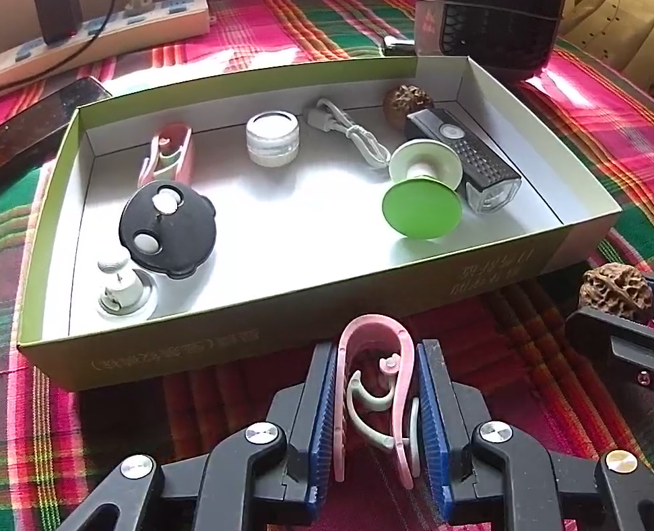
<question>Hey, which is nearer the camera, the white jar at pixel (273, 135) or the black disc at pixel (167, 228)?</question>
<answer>the black disc</answer>
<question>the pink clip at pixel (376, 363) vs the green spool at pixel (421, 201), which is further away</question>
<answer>the green spool</answer>
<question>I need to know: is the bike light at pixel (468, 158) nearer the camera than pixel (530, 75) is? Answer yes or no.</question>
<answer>yes</answer>
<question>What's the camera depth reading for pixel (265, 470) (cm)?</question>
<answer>about 7.5 cm</answer>
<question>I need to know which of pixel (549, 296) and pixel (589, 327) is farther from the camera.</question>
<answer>pixel (549, 296)</answer>
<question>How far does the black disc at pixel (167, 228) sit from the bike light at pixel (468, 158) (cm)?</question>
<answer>about 13.8 cm</answer>
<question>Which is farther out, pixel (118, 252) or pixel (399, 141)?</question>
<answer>pixel (399, 141)</answer>
